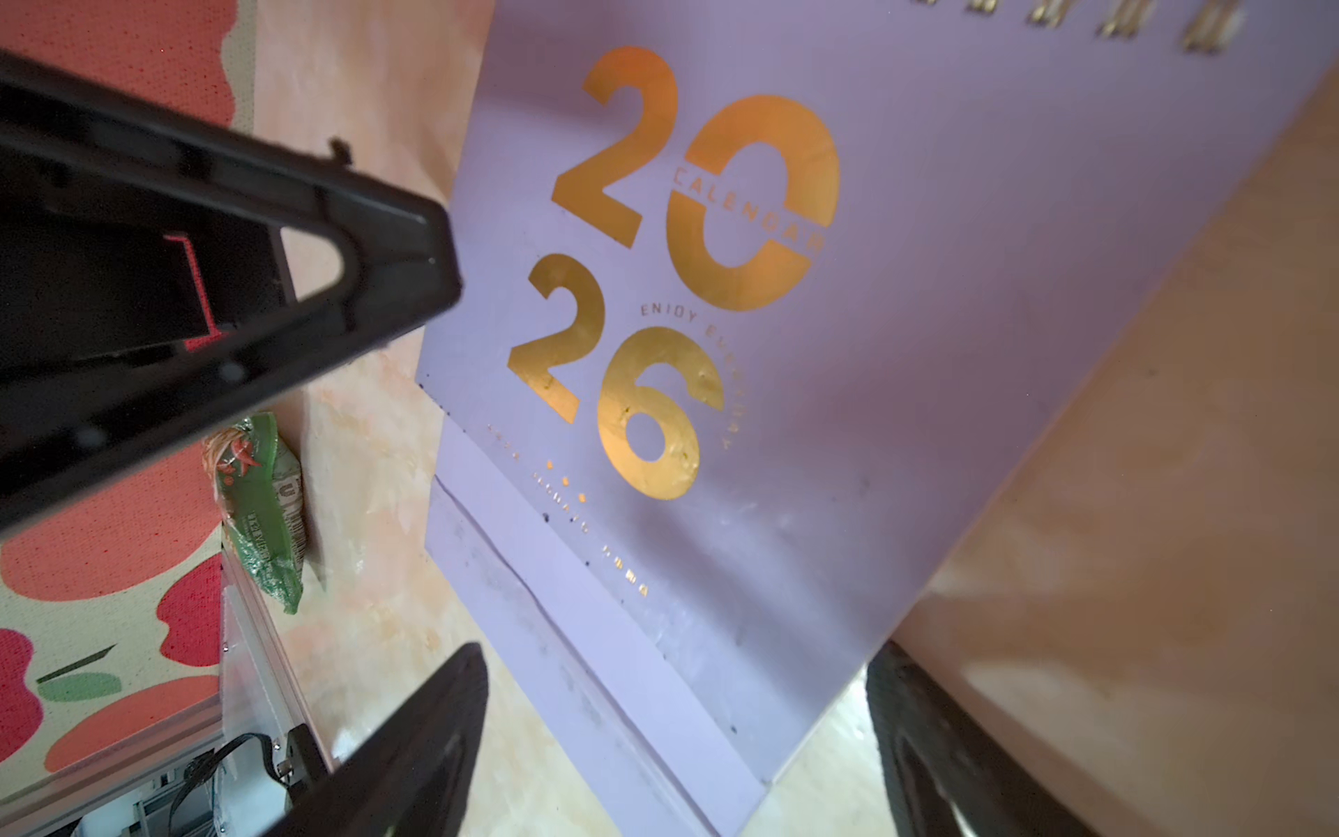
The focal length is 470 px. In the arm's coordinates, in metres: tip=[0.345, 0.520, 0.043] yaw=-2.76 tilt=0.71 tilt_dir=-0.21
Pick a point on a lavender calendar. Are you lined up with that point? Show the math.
Lavender calendar: pixel (834, 406)
Going straight down, the gripper lands at: (734, 618)
Offset right in the image ≈ 0.024 m
Offset up in the image ≈ 0.051 m
Image right, in the arm's axes = (cos(yaw), sin(yaw)) = (cos(-2.76), sin(-2.76)) = (-0.928, -0.372)
Image up, in the arm's axes = (-sin(yaw), cos(yaw)) = (0.372, -0.928)
Move = offset right * image right + offset up * image up = 0.024 * (-0.928, -0.372) + 0.051 * (0.372, -0.928) = (-0.003, -0.056) m
New position = tip + move = (0.345, 0.520) + (-0.003, -0.056) = (0.342, 0.464) m
Distance to move = sqrt((-0.003)^2 + (-0.056)^2) = 0.056 m
Lined up (within 0.02 m)? 0.056 >= 0.02, so no
